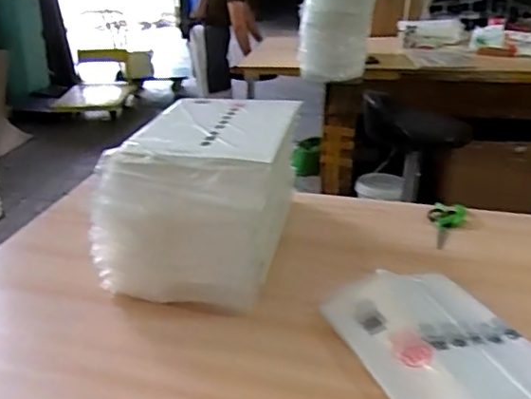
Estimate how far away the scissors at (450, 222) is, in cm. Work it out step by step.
Edges: (441, 203), (441, 249)
Real size across the view ~ 9.4 cm
Size in the image = 249 - 203 = 46 px
Focal length ~ 570 px
Depth = focal length * real size / size in the image = 570 * 9.4 / 46 = 116.5 cm
